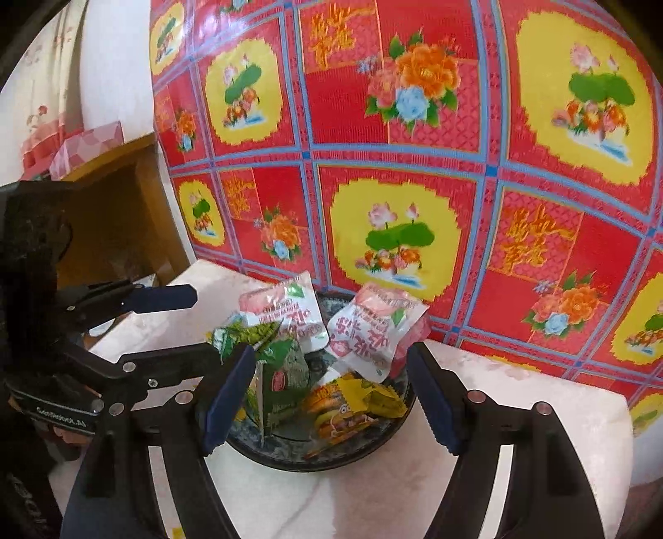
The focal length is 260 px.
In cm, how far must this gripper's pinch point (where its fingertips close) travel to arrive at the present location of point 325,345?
7.0

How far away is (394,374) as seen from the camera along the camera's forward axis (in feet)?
0.55

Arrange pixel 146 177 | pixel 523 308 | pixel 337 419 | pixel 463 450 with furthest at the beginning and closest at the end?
pixel 146 177
pixel 523 308
pixel 337 419
pixel 463 450

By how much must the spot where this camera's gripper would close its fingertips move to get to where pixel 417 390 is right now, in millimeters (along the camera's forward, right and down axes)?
(-35, 34, 10)

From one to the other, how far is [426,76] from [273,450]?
0.861ft

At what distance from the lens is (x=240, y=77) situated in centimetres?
17.5

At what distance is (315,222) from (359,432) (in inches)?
7.18

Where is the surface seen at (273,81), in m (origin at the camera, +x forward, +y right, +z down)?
(0.165, -0.050, -0.168)

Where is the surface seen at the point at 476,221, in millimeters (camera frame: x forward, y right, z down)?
(155, 101, -40)

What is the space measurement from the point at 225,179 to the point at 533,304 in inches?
13.42

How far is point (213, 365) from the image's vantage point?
0.381 ft

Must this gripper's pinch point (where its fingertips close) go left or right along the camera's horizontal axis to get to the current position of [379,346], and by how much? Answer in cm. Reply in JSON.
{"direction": "right", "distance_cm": 3.2}

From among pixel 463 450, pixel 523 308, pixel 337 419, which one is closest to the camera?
pixel 463 450

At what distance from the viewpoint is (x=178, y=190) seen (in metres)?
0.34

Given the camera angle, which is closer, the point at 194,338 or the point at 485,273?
the point at 485,273

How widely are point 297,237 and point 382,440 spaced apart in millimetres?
202

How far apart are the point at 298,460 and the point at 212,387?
9.4cm

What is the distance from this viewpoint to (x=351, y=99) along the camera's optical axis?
15.0 centimetres

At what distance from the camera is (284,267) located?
302 millimetres

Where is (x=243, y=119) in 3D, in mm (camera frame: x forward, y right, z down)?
(204, -88, -157)

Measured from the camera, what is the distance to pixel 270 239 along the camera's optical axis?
0.29m

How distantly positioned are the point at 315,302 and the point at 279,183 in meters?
0.12

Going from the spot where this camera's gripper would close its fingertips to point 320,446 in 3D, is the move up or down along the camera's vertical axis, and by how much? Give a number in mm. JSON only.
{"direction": "down", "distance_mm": 69}

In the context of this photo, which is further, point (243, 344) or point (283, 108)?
point (283, 108)

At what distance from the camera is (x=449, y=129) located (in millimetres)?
131

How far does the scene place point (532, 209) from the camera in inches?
4.96

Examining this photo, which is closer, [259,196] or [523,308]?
[523,308]
